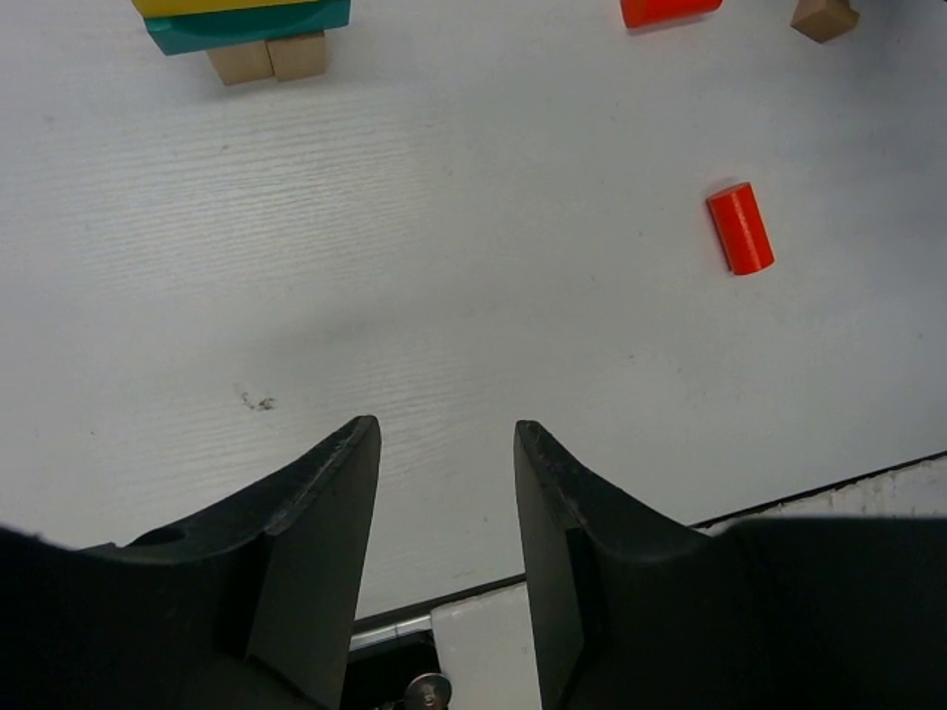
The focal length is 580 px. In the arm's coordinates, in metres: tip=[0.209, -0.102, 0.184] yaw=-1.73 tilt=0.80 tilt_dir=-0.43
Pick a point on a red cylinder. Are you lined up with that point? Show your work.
Red cylinder: pixel (734, 207)
Spot straight below the gripper: (374, 357)
Error right in the image ≈ 0.205 m
Error up in the image ≈ 0.086 m
Image right, in the arm's axes = (cos(yaw), sin(yaw)) = (cos(-1.73), sin(-1.73)) = (-0.159, -0.987)
Image up, in the arm's axes = (-sin(yaw), cos(yaw)) = (0.987, -0.159)
Move = error right × image right + error up × image up = 0.205 × (-0.159, -0.987) + 0.086 × (0.987, -0.159) = (0.052, -0.216) m
Target = tip + move = (0.209, -0.102) + (0.052, -0.216) = (0.261, -0.318) m
Length of the move = √(0.052² + (-0.216)²) = 0.222 m
Lined up (within 0.02 m)? 0.222 ≥ 0.02, so no
